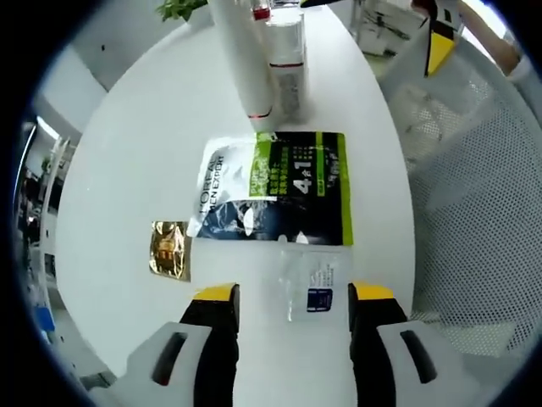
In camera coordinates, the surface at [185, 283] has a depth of 15 cm.
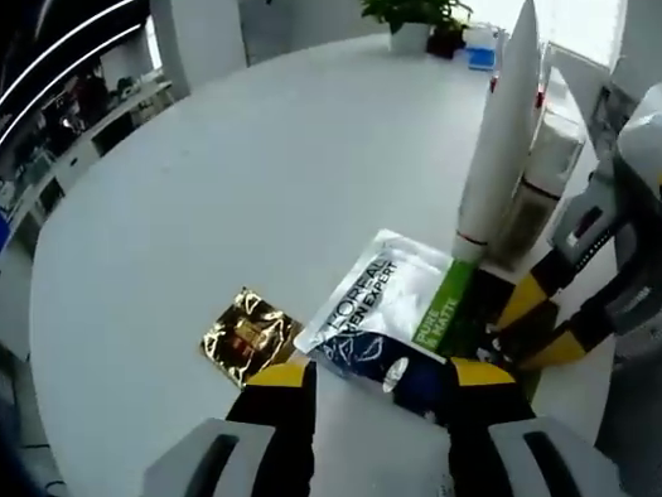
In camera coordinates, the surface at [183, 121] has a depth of 53 cm.
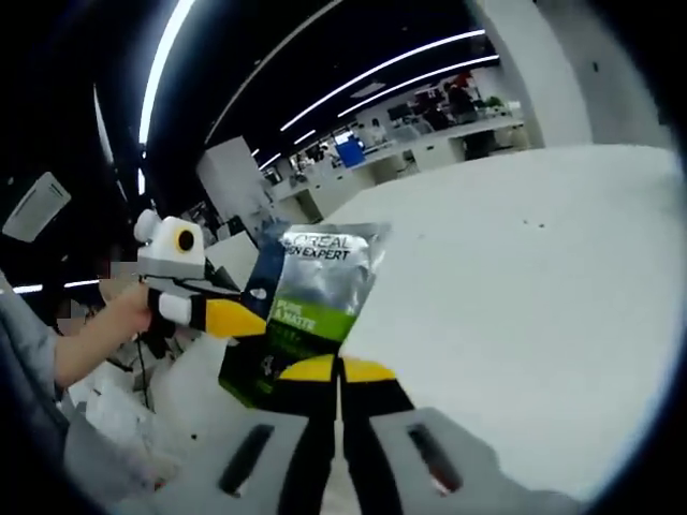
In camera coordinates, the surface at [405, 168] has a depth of 335 cm.
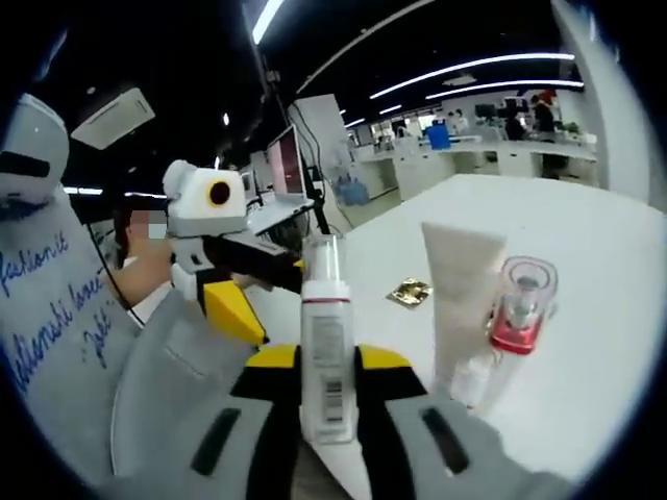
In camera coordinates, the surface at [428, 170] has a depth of 243 cm.
